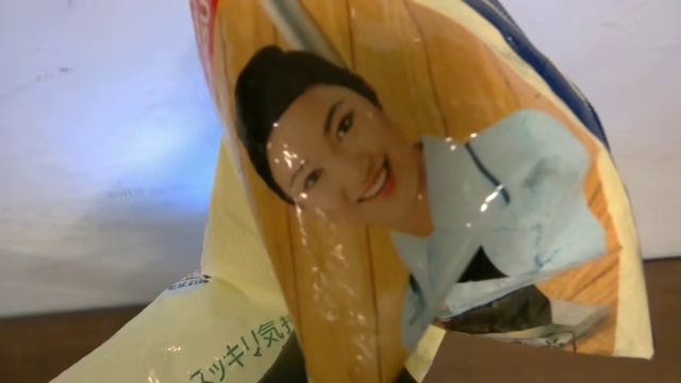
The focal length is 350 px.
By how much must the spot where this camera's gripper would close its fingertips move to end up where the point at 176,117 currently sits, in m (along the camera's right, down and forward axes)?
(-0.089, -0.075, 0.094)

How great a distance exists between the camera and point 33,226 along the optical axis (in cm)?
25.9

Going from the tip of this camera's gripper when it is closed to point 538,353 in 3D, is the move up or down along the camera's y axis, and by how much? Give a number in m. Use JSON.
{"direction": "down", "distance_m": 0.081}

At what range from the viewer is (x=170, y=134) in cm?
19.7

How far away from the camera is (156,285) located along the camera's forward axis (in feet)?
1.057

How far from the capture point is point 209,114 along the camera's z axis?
0.188m

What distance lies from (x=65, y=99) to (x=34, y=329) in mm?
287

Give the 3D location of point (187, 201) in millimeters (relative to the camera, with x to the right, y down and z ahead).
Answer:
(-103, 8, 238)

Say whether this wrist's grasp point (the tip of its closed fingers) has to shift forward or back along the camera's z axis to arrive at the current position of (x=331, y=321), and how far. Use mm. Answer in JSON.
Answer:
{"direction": "back", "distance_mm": 30}

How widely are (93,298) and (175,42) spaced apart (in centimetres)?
30.5

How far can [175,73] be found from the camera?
0.562 ft

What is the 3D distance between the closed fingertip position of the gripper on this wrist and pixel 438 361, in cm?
19.7

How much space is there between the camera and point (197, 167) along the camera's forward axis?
0.706 ft

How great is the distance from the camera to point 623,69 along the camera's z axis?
171 mm

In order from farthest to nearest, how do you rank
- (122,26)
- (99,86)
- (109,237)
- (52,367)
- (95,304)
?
(95,304), (52,367), (109,237), (99,86), (122,26)

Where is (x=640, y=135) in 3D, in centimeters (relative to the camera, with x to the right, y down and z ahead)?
(17.7, -3.2, 20.0)

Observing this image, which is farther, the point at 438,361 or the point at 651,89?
the point at 438,361

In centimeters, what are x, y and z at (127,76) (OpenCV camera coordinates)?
(-10.6, -5.7, 17.2)

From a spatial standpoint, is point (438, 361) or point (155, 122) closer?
point (155, 122)

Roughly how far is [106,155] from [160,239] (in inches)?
3.42

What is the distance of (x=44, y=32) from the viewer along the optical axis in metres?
0.156

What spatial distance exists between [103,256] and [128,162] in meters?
0.125

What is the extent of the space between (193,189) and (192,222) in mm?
37

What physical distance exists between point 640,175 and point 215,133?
0.269 metres

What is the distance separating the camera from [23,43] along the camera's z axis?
0.523ft

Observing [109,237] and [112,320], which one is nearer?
[109,237]

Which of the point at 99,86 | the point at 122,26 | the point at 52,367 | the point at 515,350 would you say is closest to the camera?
the point at 122,26
